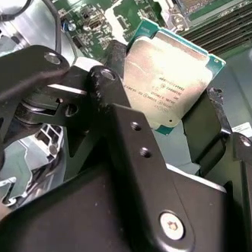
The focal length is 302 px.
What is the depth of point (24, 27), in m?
0.33
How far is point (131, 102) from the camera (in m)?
0.15
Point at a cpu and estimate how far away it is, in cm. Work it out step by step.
Pixel: (168, 86)
Edges: (125, 59), (197, 99)
Apparent span = sqrt((197 - 125)**2 + (99 - 59)**2) = 82 px
Real span ~ 4.2 cm
Depth = focal length * real span / apparent span = 302 * 4.2 / 82 = 15.5 cm
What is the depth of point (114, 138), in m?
0.08
